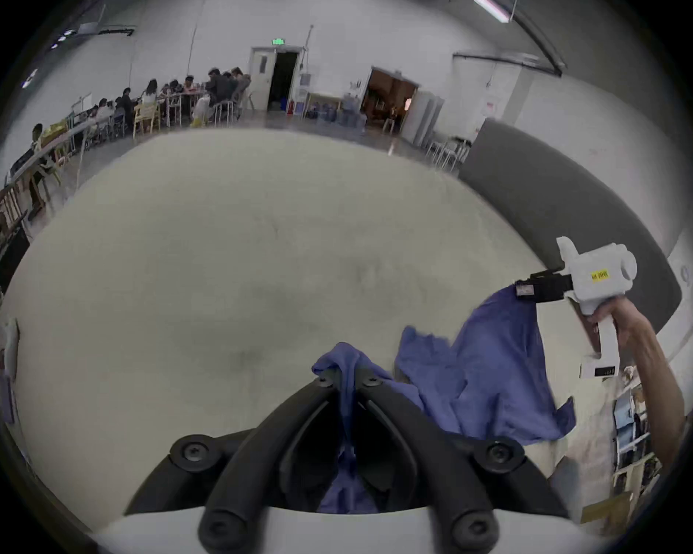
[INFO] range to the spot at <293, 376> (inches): 8.5
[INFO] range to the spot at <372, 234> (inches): 17.4
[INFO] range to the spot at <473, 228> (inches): 25.8
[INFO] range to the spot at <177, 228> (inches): 12.1
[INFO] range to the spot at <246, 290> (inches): 10.7
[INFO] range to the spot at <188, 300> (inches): 9.2
